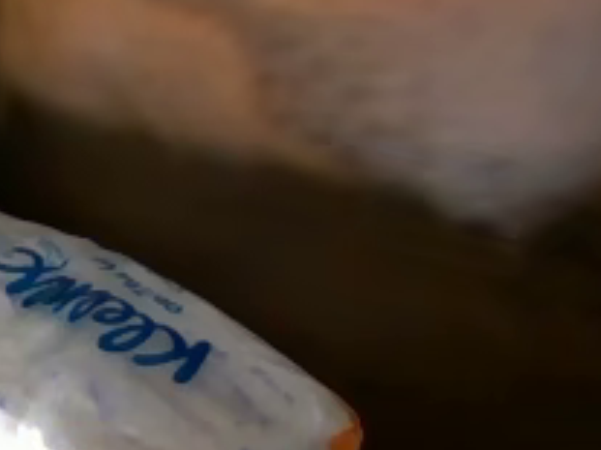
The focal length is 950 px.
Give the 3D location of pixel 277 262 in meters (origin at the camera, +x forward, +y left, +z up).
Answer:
(0.081, 0.002, -0.003)

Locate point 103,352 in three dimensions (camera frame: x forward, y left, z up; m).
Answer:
(0.076, 0.016, -0.010)

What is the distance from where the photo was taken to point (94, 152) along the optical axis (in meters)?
0.09

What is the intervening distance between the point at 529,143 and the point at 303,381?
2.6 cm

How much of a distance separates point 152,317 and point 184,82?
0.02 m

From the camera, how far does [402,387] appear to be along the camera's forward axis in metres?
0.08

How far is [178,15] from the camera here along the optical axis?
0.257 ft

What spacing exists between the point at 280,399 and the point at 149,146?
0.03 metres

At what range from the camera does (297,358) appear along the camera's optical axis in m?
0.08

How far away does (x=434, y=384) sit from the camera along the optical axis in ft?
0.25

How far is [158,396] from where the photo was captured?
0.07 metres

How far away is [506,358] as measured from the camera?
2.84 inches

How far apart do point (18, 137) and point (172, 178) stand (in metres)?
0.02

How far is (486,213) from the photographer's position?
0.07 metres

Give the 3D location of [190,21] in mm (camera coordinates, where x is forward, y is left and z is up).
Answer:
(78, 9, 17)

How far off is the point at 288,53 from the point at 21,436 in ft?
0.12

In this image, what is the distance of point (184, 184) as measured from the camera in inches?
3.31

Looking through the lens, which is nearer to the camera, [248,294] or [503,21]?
[503,21]
